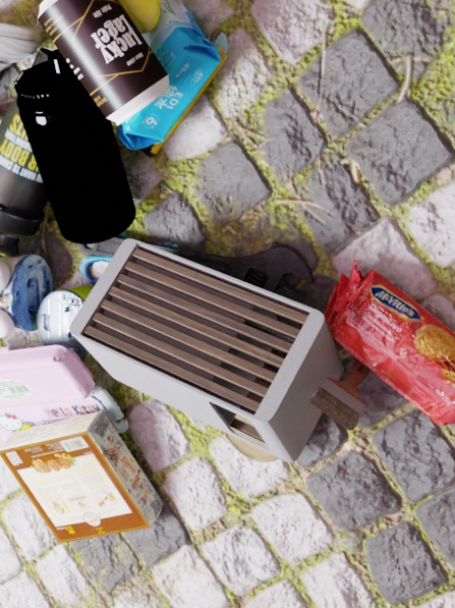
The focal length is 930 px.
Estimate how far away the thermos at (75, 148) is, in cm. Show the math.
Edges: (46, 52), (107, 239)
Physical span across the line of sight ≈ 20.2 cm
Apparent span = √((107 − 46)² + (239 − 52)²) = 197 px
Depth = focal length × physical span ÷ apparent span = 930 × 20.2 ÷ 197 = 95.4 cm
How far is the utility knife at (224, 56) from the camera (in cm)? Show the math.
Edges: (228, 38), (156, 155)
Physical span across the line of sight ≈ 14.4 cm
Apparent span = √((228 − 156)² + (155 − 38)²) = 137 px
Depth = focal length × physical span ÷ apparent span = 930 × 14.4 ÷ 137 = 97.8 cm
